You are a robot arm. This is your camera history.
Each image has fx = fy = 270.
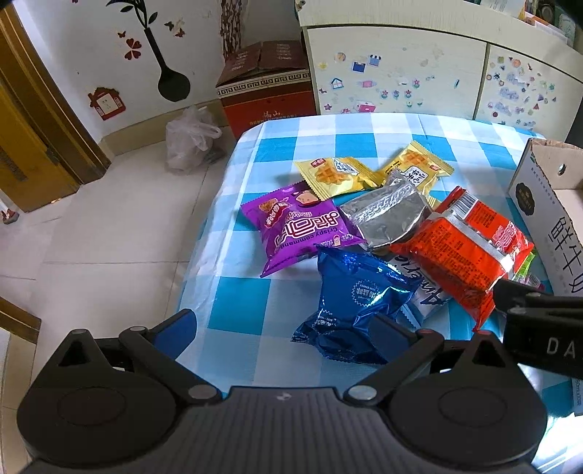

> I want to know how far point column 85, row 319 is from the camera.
roughly 62.7 cm
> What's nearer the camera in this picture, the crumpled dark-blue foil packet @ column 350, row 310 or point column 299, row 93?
the crumpled dark-blue foil packet @ column 350, row 310
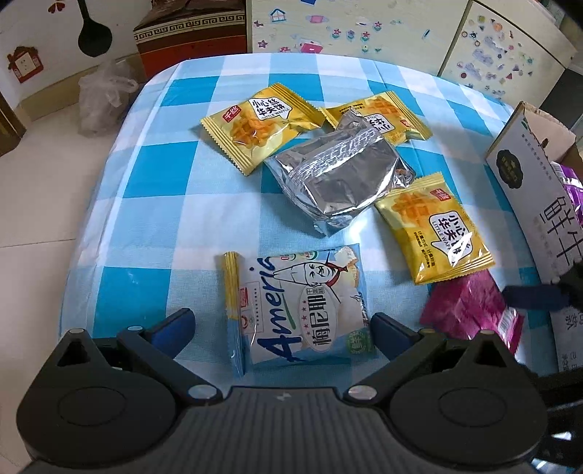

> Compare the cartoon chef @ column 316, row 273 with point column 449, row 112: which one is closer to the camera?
the cartoon chef @ column 316, row 273
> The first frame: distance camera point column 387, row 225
roughly 23.1 cm
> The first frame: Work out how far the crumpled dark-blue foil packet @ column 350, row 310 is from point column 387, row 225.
roughly 9.5 cm
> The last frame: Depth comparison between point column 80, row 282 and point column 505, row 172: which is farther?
point column 505, row 172
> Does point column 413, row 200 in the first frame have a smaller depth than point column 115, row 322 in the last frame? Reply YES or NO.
NO
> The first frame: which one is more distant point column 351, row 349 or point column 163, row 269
point column 163, row 269
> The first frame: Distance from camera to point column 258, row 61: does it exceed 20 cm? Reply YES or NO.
YES
